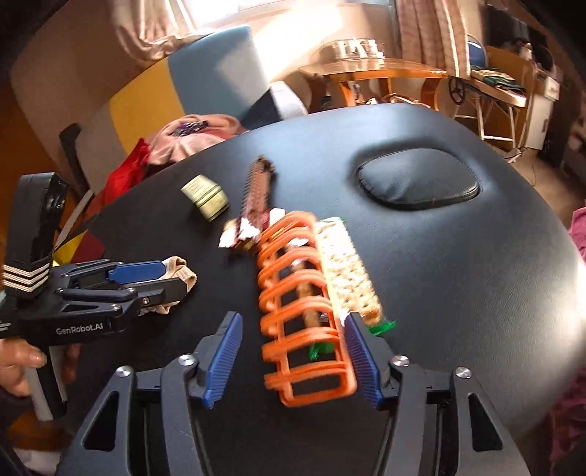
Estimate the distance between the camera and point (292, 339). [mm]
Answer: 114 mm
Would you say point (388, 297) is behind point (120, 234), depth-wise, from the camera's view? Answer yes or no.
Answer: No
Compute the norm of the vector from point (388, 297) to point (381, 184). [mm]
Answer: 133 mm
Depth reading at point (341, 115) in mm?
Answer: 357 mm
Q: distance between point (292, 339) and point (120, 234) in mm?
Answer: 385 mm
What distance separates point (173, 105) from the camera in mm?
Answer: 707 mm
